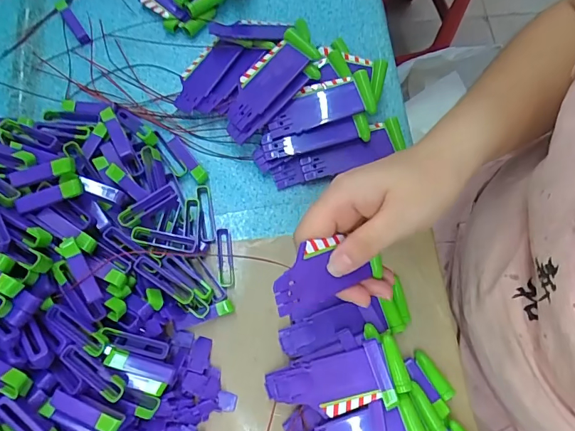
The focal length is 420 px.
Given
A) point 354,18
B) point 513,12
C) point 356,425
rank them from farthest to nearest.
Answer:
point 513,12
point 354,18
point 356,425

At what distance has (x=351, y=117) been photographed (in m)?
0.34

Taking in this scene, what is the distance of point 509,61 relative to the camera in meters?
0.34

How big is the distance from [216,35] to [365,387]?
309 mm

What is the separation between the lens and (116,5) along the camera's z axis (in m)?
0.39

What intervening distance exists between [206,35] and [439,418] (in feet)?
1.18

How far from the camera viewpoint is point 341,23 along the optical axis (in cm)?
41.0

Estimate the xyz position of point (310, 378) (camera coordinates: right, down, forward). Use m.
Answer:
(0.016, 0.116, 0.298)

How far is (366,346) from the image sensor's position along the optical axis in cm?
29.1

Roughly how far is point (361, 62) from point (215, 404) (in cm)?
30.0

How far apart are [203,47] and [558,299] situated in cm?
33.3

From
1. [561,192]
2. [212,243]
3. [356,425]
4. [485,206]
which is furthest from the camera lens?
[485,206]

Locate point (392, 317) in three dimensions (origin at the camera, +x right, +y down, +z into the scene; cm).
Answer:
(7.8, 7.6, 31.3)

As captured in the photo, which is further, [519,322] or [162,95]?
[162,95]

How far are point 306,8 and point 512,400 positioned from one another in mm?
386

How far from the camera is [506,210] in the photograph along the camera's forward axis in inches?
13.87

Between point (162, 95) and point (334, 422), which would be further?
point (162, 95)

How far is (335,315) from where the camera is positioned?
314 mm

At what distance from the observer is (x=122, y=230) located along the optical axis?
0.31 meters

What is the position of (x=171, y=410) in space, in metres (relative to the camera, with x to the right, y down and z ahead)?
(-0.081, 0.136, 0.294)

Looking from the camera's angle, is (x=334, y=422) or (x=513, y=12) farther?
(x=513, y=12)

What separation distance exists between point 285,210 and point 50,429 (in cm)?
21.9

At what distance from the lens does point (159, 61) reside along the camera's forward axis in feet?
1.24
